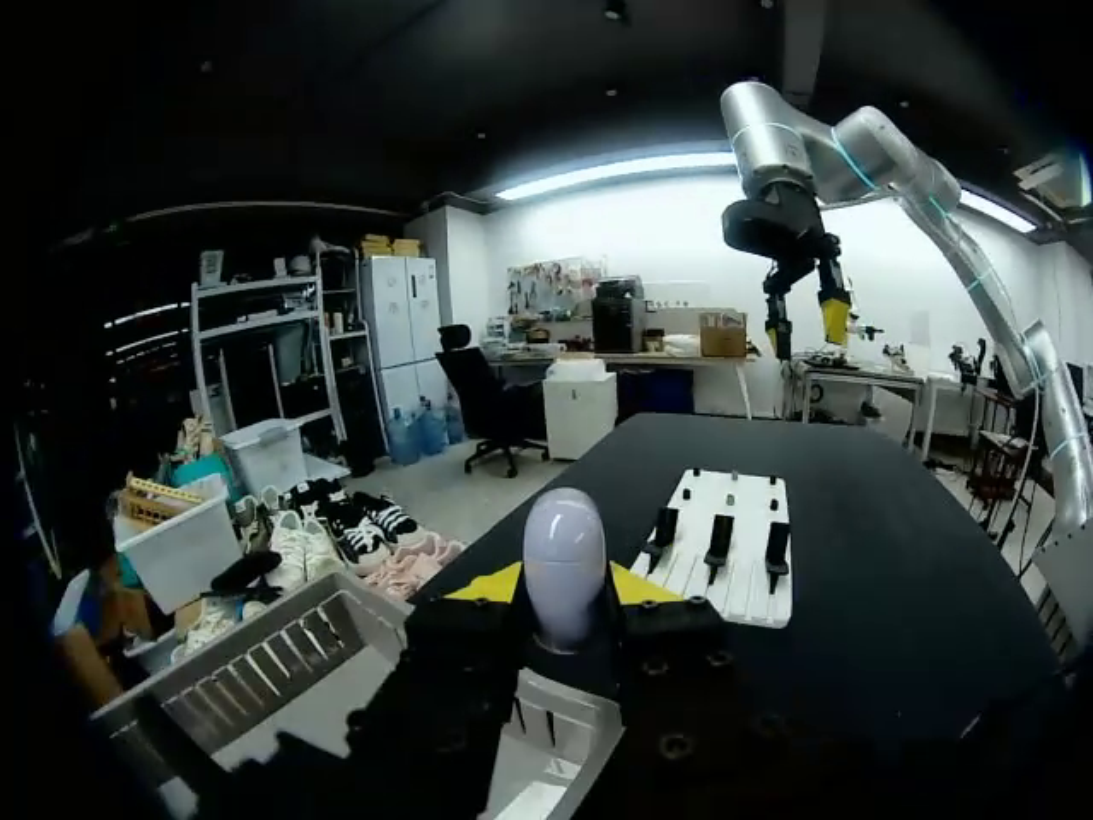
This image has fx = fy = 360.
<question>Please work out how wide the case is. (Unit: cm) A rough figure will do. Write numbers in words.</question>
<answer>Two centimetres.</answer>
